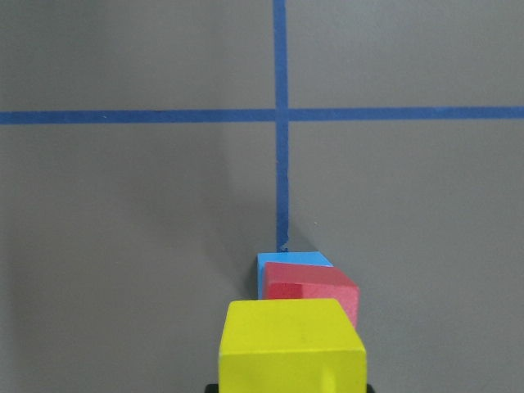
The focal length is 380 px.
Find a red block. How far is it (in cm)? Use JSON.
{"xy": [286, 280], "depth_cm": 20.3}
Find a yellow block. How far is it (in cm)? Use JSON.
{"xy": [297, 345], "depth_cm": 13.6}
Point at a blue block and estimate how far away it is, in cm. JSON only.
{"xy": [313, 258], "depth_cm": 27.5}
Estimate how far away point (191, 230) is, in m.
0.29
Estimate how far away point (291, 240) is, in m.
0.29
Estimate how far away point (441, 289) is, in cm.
29.2
